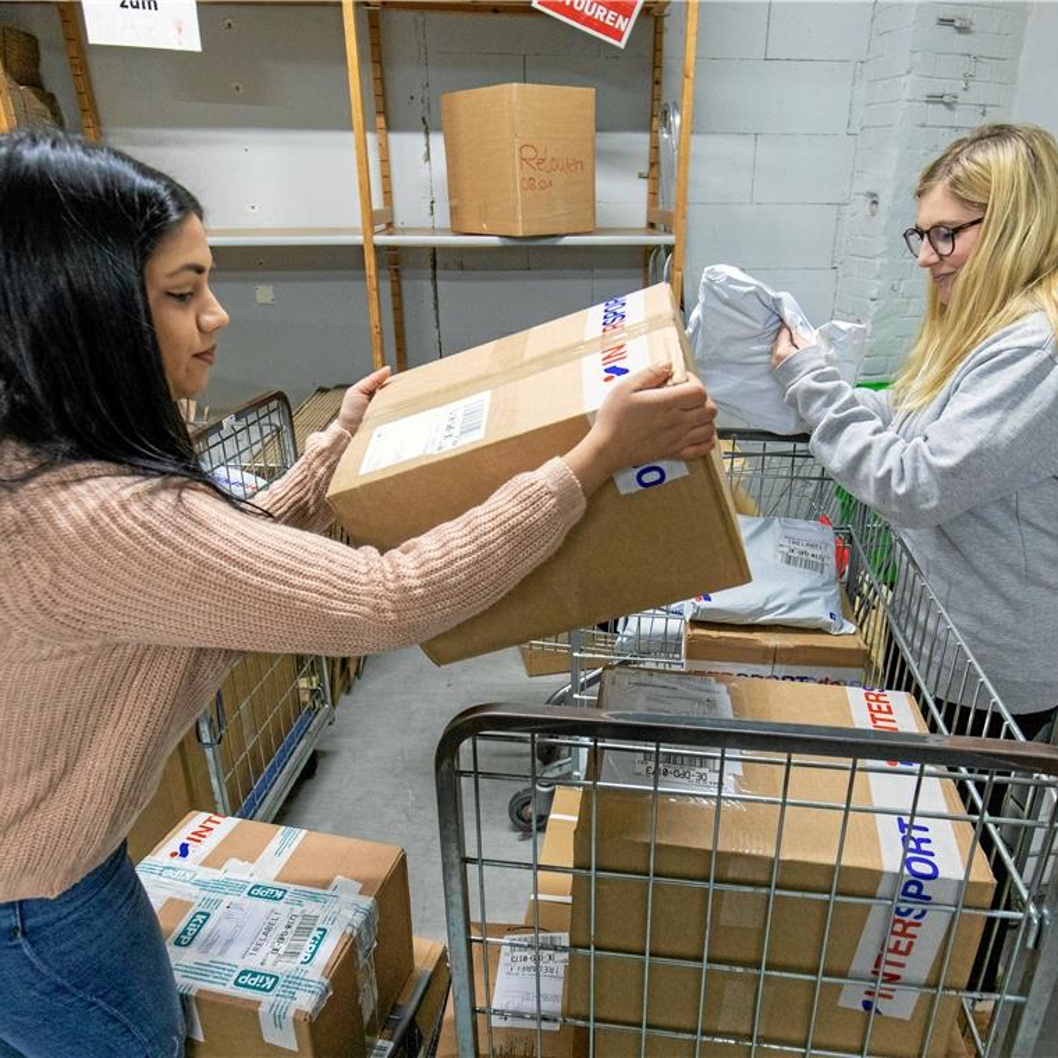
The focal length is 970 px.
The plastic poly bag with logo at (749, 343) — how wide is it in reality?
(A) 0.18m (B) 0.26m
(B) 0.26m
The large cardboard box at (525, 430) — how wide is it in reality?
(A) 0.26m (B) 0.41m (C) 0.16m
(B) 0.41m
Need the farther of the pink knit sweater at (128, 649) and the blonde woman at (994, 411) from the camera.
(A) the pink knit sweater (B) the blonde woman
(B) the blonde woman
